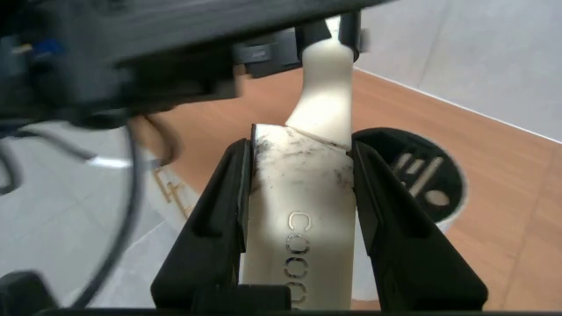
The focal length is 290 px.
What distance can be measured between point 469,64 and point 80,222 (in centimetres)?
143.4

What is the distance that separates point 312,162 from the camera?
134 millimetres

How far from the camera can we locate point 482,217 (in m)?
0.49

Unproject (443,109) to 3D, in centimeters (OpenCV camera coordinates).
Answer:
(41.0, -12.0, 71.9)

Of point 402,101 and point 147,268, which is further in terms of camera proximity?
point 147,268

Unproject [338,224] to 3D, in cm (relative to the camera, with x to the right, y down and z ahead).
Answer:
(2.5, 2.9, 12.4)

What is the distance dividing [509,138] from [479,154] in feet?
0.33

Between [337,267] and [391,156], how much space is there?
259 millimetres

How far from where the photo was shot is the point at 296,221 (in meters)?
0.12

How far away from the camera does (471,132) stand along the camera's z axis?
64.5cm

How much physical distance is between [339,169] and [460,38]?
68.8 cm

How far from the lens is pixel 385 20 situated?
72.6 cm

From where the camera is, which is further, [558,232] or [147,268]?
[147,268]

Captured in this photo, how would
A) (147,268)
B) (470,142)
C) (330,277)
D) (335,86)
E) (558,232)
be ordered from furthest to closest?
(147,268) → (470,142) → (558,232) → (335,86) → (330,277)

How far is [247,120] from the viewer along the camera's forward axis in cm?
72.5

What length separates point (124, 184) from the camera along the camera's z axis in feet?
3.76

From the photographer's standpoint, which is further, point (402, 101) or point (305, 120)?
point (402, 101)

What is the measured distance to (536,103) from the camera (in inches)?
24.01

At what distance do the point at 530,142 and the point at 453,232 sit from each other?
1.094ft

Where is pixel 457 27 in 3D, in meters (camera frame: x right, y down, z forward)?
(0.393, -0.288, 0.632)

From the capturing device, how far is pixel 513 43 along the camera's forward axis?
0.58 meters

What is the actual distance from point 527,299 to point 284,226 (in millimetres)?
472

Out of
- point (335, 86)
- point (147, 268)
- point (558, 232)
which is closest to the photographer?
point (335, 86)
